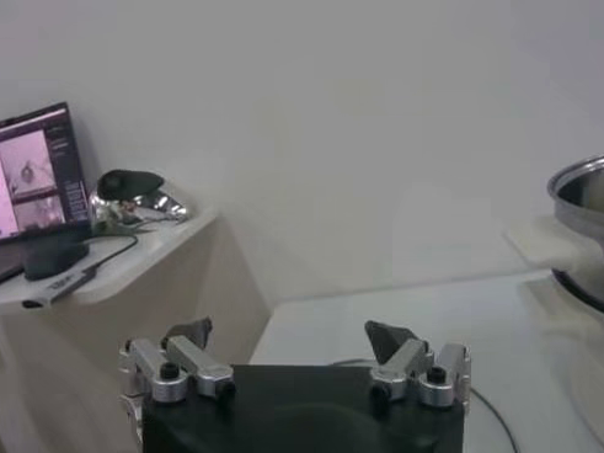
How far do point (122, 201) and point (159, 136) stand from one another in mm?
143

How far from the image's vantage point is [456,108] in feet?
2.140

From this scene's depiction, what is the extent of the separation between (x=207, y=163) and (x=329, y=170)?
0.734 ft

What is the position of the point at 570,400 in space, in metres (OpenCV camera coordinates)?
(0.262, 0.171, 0.411)

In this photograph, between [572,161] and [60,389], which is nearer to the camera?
[572,161]

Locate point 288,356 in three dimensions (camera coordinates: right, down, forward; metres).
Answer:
(-0.021, 0.194, 0.605)

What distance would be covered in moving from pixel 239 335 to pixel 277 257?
19.0 cm

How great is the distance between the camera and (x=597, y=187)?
1.349 ft

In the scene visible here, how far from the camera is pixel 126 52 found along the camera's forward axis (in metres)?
0.711

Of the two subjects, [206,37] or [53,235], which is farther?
[53,235]

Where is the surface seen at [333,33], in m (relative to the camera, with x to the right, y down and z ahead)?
(0.049, -0.305, 0.651)

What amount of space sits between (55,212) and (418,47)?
2.374 ft

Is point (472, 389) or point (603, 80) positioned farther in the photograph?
point (603, 80)

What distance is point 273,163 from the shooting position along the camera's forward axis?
719 mm

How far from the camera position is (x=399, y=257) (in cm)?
72.5

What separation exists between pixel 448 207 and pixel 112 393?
840 mm

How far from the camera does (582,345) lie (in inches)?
13.05

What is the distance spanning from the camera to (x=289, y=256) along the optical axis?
0.759 m

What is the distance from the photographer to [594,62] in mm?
610

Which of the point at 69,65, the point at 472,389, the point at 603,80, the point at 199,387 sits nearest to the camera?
the point at 199,387

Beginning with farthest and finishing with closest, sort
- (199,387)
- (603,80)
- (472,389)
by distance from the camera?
(603,80), (472,389), (199,387)

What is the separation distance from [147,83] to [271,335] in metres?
0.500

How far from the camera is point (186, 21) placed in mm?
681
